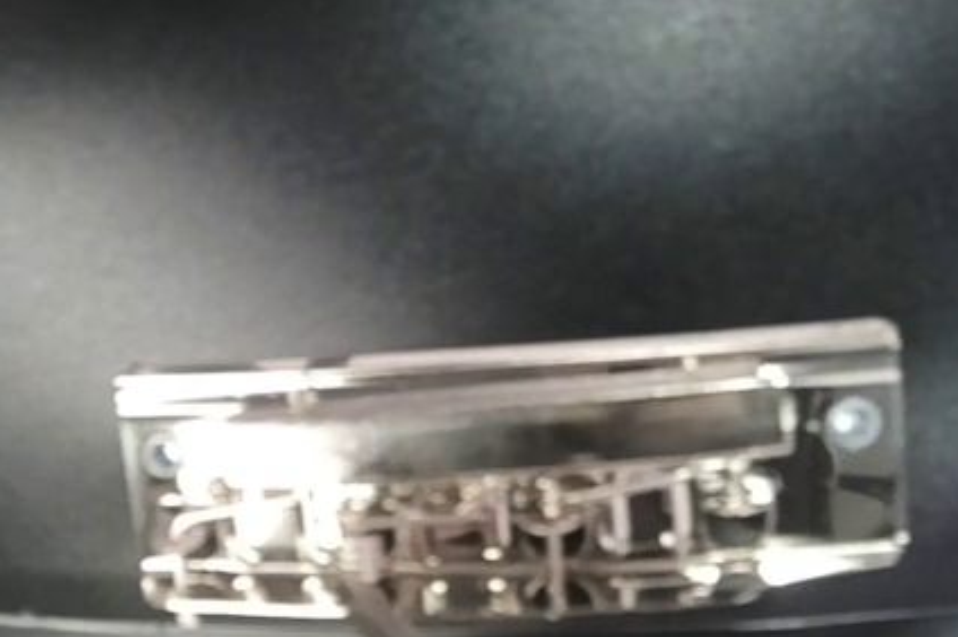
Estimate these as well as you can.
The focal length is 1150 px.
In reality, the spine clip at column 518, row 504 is 3.3 cm wide.
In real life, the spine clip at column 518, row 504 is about 9.7 cm long.
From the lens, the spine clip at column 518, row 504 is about 13.0 cm away.
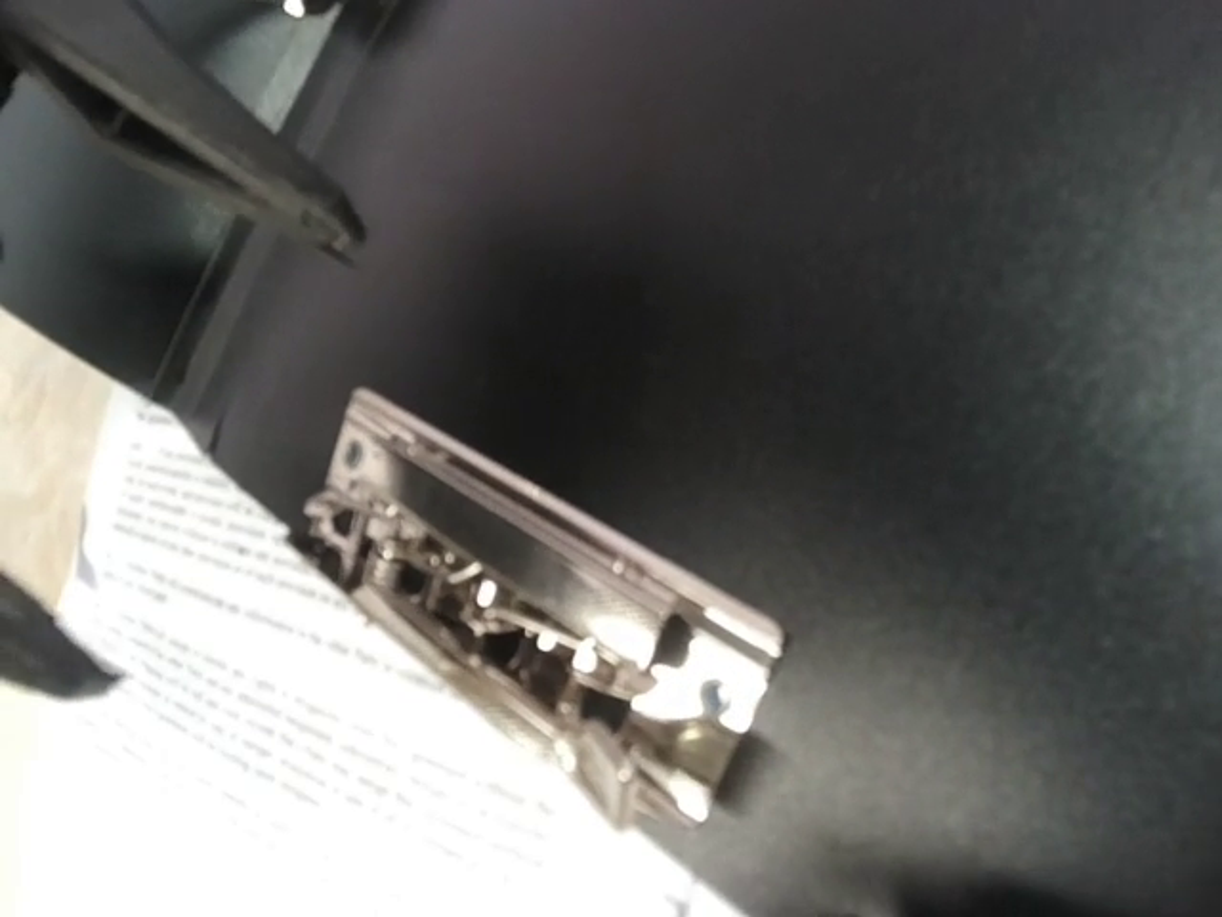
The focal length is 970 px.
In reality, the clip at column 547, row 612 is 3.3 cm wide.
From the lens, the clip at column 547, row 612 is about 14.7 cm away.
